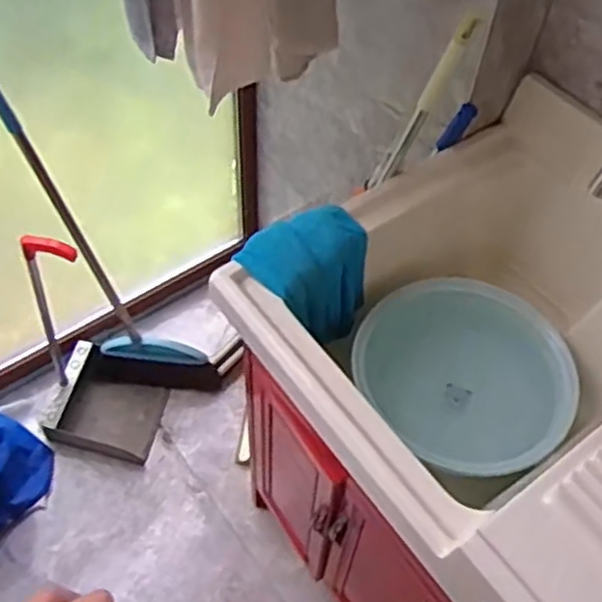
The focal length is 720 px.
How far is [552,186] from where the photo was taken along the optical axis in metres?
1.190

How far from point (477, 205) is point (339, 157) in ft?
1.313

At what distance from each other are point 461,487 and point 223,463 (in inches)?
34.62

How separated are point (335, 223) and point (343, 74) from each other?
41.6 cm

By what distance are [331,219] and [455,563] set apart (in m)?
0.502

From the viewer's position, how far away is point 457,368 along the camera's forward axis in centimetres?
112.4

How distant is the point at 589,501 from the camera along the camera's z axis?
0.769 metres

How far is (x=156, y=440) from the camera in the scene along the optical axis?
1772 mm

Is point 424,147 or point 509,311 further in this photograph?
point 424,147

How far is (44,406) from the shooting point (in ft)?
5.815

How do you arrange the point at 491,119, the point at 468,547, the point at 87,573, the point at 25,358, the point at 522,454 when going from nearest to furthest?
the point at 468,547, the point at 522,454, the point at 491,119, the point at 87,573, the point at 25,358

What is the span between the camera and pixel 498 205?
1225 millimetres

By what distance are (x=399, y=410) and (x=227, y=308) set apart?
35.8 cm

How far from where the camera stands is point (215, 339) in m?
1.935

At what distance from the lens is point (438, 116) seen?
1152 mm

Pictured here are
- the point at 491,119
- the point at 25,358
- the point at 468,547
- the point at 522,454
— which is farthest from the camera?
the point at 25,358

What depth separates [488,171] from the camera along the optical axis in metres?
1.201

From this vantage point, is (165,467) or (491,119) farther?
(165,467)

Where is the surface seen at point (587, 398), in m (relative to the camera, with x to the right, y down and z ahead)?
(0.429, 0.145, 1.086)

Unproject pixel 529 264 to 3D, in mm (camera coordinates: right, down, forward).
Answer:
(398, -65, 1256)

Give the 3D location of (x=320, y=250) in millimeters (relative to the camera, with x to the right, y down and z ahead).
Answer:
(27, -71, 1005)

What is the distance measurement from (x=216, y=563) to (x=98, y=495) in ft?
1.039

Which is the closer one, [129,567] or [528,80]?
[528,80]
